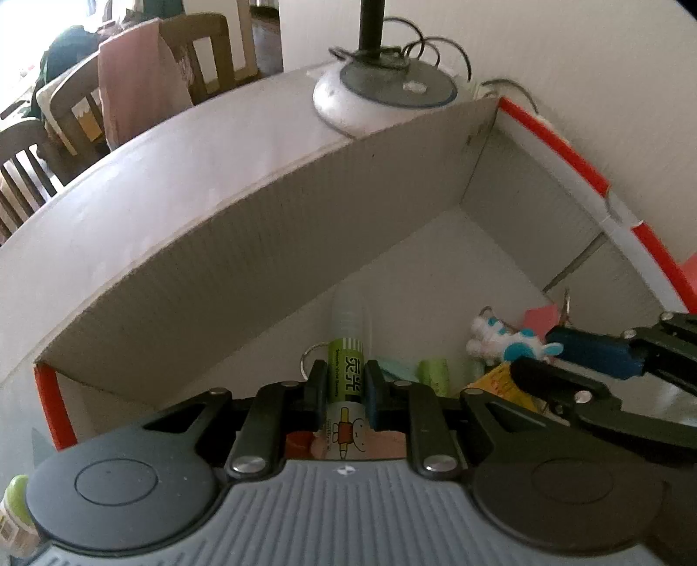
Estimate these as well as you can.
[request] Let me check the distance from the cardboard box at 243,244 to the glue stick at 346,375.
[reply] roughly 72 millimeters
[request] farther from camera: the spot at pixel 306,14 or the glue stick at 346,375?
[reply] The spot at pixel 306,14, it's more distant.
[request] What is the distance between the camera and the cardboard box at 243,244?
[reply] Its depth is about 125 millimeters.
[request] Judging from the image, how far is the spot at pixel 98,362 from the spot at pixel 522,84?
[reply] Around 534 millimeters.
